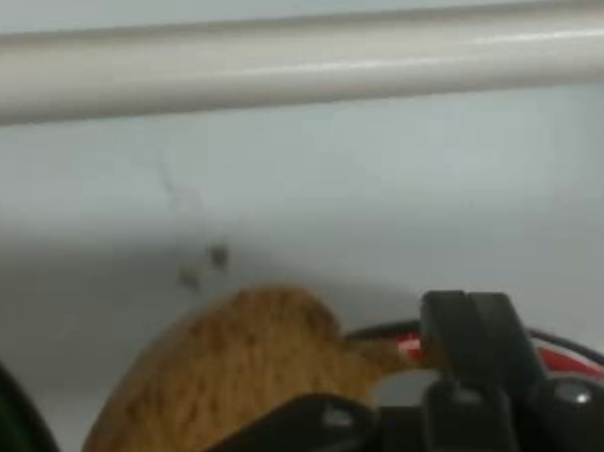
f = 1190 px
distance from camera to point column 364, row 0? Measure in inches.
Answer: 15.7 inches
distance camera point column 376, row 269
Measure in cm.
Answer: 35.5 centimetres
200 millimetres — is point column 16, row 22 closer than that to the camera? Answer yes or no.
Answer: no
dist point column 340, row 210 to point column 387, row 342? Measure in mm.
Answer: 97 millimetres
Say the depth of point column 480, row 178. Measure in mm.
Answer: 374 millimetres
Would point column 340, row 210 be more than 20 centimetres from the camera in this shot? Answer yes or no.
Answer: yes
